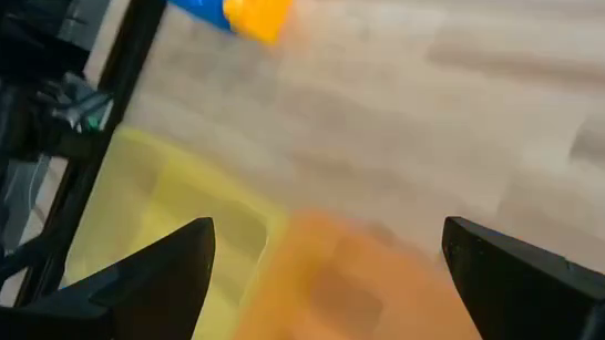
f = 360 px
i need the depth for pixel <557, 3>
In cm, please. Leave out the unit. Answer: 23.8
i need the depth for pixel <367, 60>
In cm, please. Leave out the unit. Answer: 31.2
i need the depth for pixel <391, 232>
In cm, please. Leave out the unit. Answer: 27.2
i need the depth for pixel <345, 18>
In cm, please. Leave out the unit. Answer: 33.4
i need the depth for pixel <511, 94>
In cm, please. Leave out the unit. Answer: 24.4
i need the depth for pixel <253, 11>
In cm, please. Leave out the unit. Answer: 35.2
